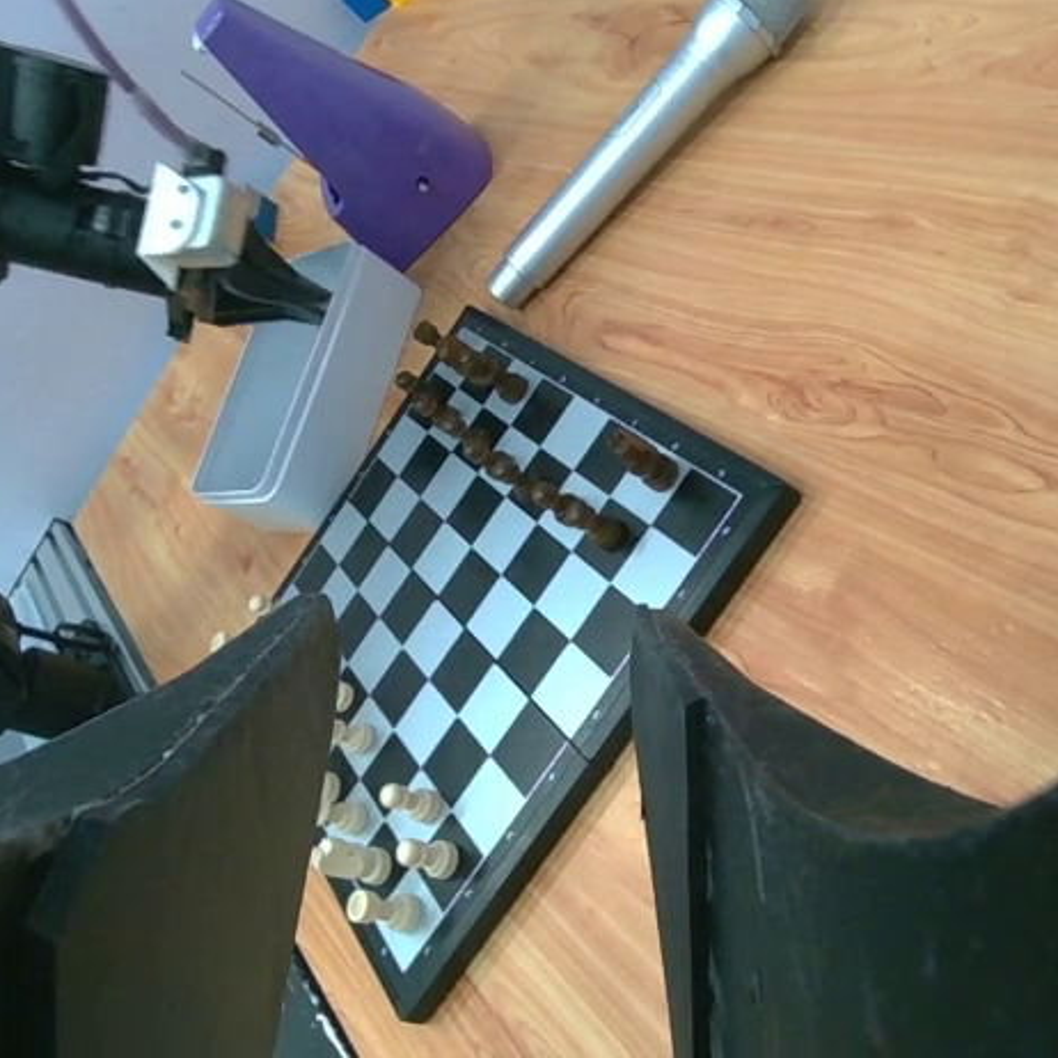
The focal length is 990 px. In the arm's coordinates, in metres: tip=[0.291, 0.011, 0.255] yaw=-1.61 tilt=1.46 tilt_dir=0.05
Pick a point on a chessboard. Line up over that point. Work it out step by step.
Chessboard: at (484, 605)
Where the gripper would land: (979, 878)
Offset right in the image ≈ -0.201 m
Offset up in the image ≈ 0.152 m
Image right, in the arm's axes = (cos(yaw), sin(yaw)) = (cos(-1.61), sin(-1.61)) = (-0.039, -0.999)
Image up, in the arm's axes = (-sin(yaw), cos(yaw)) = (0.999, -0.039)
Move = offset right × image right + offset up × image up = -0.201 × (-0.039, -0.999) + 0.152 × (0.999, -0.039) = (0.160, 0.195) m
Target = tip + move = (0.291, 0.011) + (0.160, 0.195) = (0.451, 0.206) m
Length of the move = √(0.160² + 0.195²) = 0.252 m
Lined up to begin with (within 0.02 m)? 0.252 ≥ 0.02, so no
